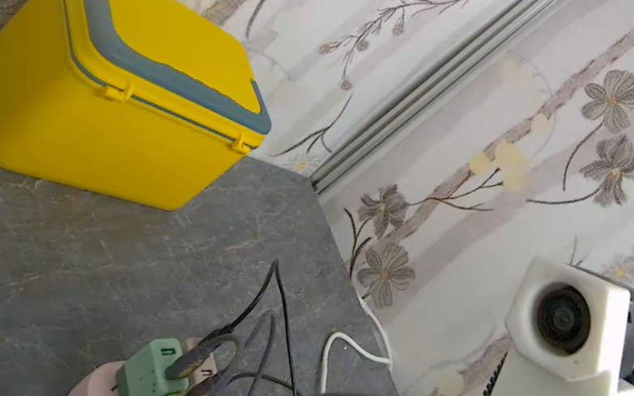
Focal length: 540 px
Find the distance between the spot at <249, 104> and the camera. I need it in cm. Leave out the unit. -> 63.4
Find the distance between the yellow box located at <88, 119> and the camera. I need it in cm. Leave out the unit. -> 53.1
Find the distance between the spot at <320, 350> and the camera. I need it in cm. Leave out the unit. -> 77.8
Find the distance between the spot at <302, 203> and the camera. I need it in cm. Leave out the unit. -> 97.2
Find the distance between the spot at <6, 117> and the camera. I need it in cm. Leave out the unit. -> 54.1
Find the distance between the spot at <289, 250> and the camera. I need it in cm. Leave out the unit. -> 85.2
